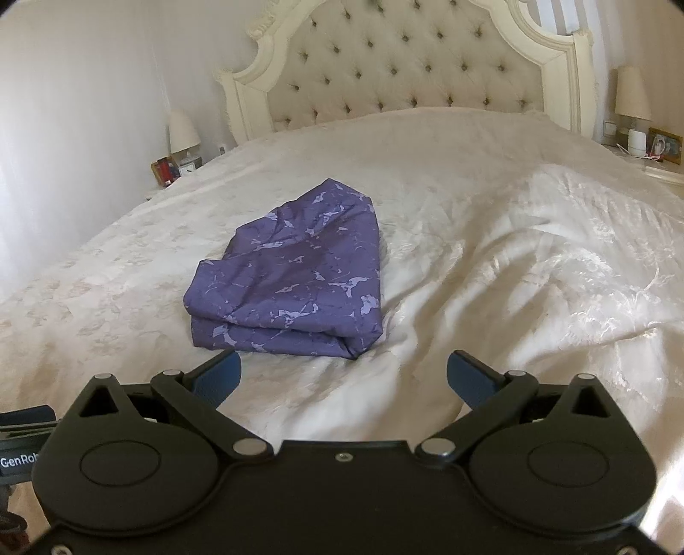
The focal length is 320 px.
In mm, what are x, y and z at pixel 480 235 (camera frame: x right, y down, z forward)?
(172, -59, 401)

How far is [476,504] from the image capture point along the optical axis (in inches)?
1.59

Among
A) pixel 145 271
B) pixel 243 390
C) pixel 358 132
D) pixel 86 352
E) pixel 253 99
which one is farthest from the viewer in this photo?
pixel 253 99

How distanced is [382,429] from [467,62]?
4.281 feet

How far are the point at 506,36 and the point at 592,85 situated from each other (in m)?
0.405

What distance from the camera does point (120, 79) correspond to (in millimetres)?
1247

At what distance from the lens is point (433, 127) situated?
1035 mm

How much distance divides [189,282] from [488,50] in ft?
4.206

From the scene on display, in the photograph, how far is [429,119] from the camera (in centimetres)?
110.7

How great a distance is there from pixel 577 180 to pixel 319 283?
1.461 feet

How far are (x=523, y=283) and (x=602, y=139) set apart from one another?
4.300 feet

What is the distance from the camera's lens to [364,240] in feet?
1.312

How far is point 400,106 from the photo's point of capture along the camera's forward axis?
3.959 feet

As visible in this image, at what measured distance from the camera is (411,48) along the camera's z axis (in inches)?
40.66

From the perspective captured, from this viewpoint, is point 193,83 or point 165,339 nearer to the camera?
point 165,339

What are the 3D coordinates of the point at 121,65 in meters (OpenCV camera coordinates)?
(-1.390, -1.302, 1.209)

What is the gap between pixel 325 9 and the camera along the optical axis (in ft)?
3.359

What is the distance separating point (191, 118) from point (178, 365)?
195.9cm

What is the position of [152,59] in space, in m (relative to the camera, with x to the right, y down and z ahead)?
(-1.299, -1.437, 1.402)

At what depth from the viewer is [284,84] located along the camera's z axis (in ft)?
4.364

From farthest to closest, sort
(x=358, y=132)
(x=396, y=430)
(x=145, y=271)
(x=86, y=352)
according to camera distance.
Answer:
(x=358, y=132) → (x=145, y=271) → (x=86, y=352) → (x=396, y=430)

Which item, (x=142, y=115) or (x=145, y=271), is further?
(x=142, y=115)

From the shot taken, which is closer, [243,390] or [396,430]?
[396,430]
